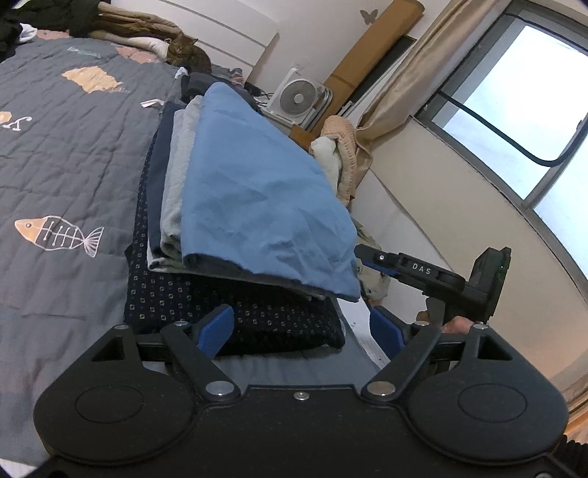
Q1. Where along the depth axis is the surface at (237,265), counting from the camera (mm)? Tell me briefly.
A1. About 247 mm from the camera.

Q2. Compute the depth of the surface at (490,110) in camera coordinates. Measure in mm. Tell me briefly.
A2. About 1211 mm.

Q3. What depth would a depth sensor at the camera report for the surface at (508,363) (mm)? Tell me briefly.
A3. About 61 mm from the camera.

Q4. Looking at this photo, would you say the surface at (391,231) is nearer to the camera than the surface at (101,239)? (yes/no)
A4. no

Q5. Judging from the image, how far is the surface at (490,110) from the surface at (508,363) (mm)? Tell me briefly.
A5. Roughly 1775 mm.

